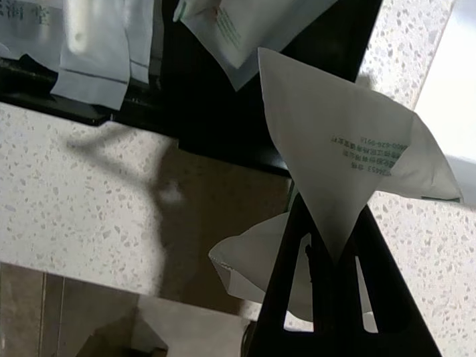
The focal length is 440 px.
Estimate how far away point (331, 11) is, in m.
0.234
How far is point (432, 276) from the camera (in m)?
0.318
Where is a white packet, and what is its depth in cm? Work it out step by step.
Pixel: (94, 75)
Endpoints: (65, 36), (127, 41)
Apparent size = √((127 − 65)² + (41 − 36)²) = 62 px
Physical size ≈ 3.3 cm
Distance = focal length × physical size / apparent size = 440 × 3.3 / 62 = 23.4 cm
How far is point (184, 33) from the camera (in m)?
0.236
